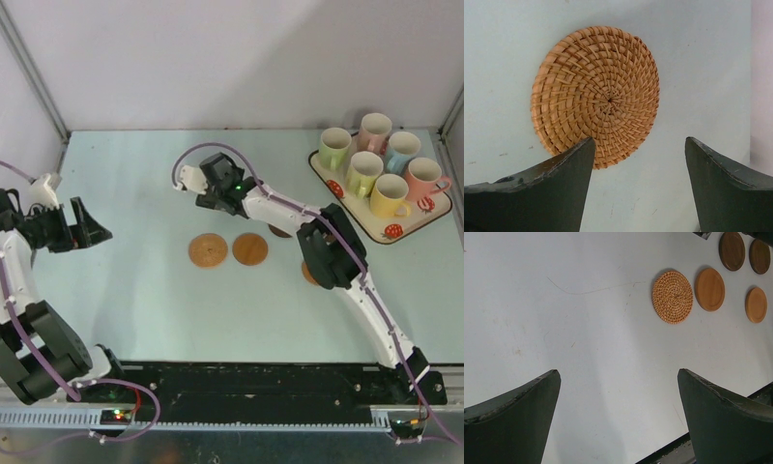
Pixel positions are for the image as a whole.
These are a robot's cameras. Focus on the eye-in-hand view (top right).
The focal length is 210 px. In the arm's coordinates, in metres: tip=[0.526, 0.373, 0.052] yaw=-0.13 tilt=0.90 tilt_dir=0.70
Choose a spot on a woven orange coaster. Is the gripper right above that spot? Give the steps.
Woven orange coaster: at (595, 96)
Spot straight below the gripper: (617, 131)
Error right in the picture ≈ -0.019 m
Error up in the picture ≈ 0.031 m
Picture right, in the arm's axes = (cos(yaw), sin(yaw)) = (cos(-0.13), sin(-0.13)) = (0.992, -0.130)
Picture up, in the arm's axes = (-sin(yaw), cos(yaw)) = (0.130, 0.992)
Move = error right · picture right + error up · picture up = -0.019 · (0.992, -0.130) + 0.031 · (0.130, 0.992) = (-0.015, 0.033) m
New position = tip + move = (0.526, 0.373) + (-0.015, 0.033) = (0.511, 0.406) m
Length of the move = √((-0.015)² + 0.033²) = 0.036 m
Lined up (within 0.02 m)? 0.036 ≥ 0.02, so no
